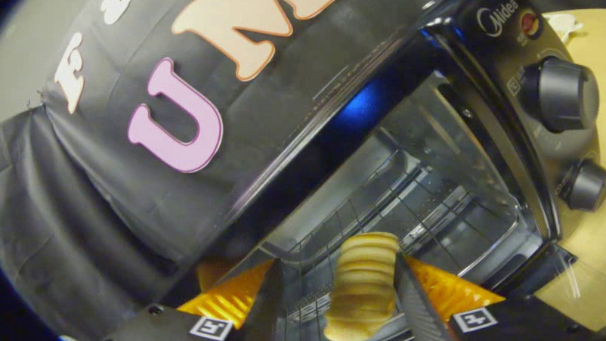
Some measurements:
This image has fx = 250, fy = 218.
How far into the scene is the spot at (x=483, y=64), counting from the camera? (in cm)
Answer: 5.9 centimeters
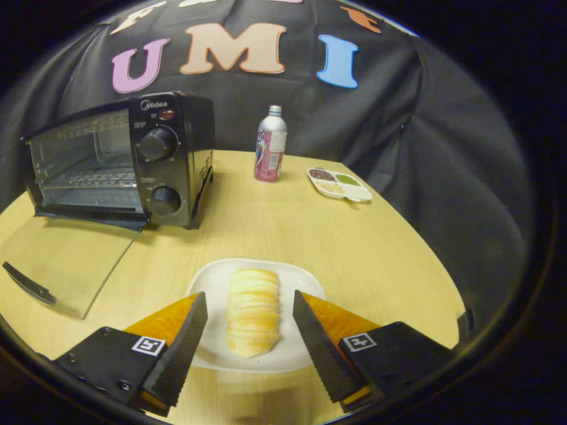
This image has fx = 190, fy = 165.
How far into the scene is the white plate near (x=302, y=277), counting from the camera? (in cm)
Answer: 20.5 centimeters
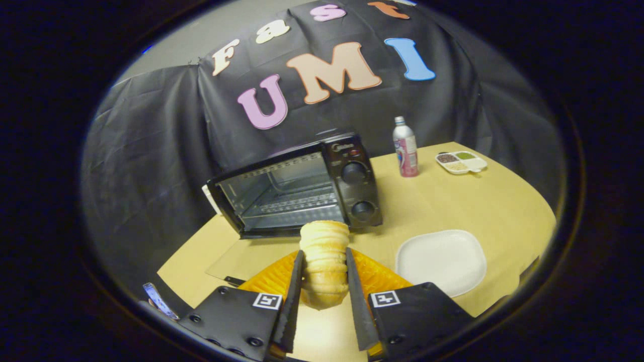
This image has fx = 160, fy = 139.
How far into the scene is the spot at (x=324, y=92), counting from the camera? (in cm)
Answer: 59.5 centimeters
